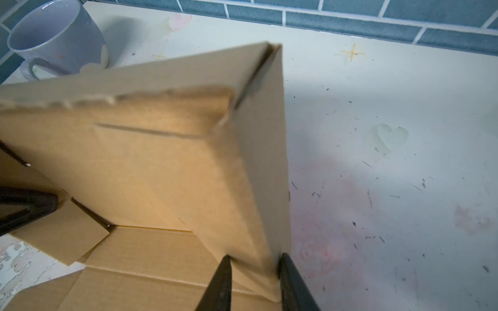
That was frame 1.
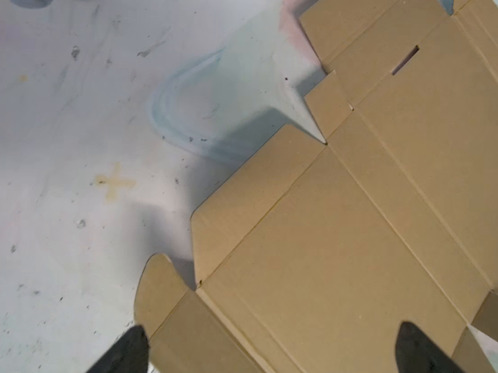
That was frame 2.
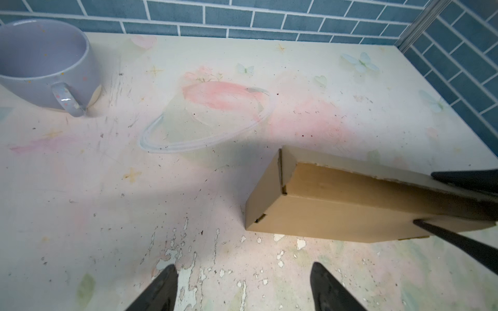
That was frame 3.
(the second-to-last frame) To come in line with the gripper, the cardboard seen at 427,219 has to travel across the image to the left.
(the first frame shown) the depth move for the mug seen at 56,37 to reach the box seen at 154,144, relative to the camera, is closer
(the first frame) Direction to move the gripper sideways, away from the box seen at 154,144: right.
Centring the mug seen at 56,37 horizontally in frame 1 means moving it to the right.
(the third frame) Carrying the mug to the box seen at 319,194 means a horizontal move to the right in the frame.
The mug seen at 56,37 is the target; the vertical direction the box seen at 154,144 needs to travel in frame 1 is up.
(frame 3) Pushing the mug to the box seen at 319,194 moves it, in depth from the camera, closer
